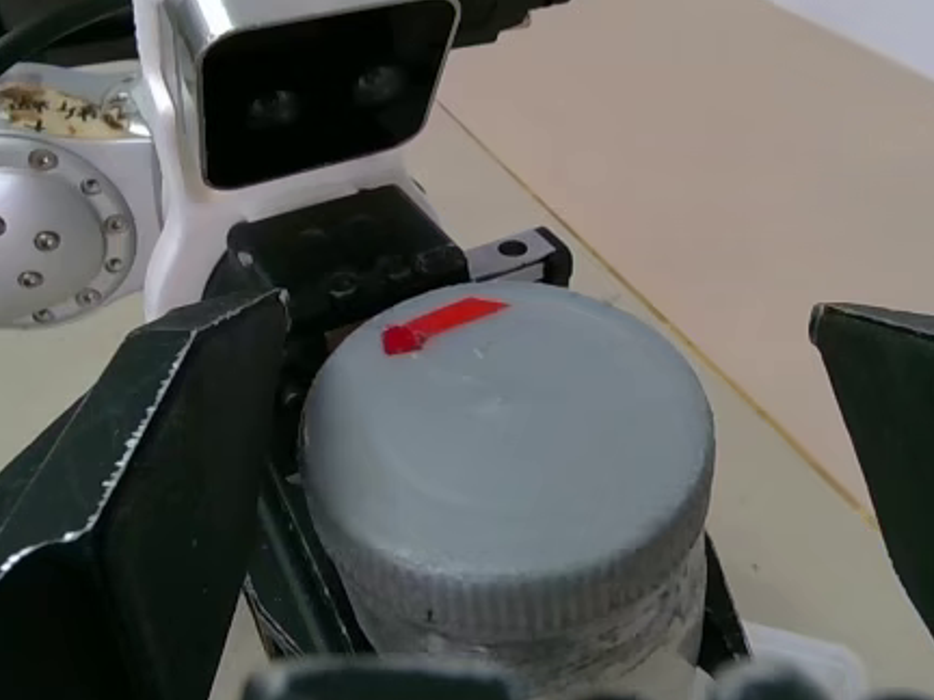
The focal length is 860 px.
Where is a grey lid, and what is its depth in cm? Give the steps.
Pixel: (509, 476)
Edges: (305, 483), (711, 435)
Apparent size = √((711 − 305)² + (483 − 435)²) = 409 px
Real size ≈ 4.6 cm
Distance = focal length × real size / apparent size = 860 × 4.6 / 409 = 9.7 cm
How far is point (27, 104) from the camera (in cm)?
18.5
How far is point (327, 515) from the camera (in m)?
0.092
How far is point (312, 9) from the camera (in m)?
0.117
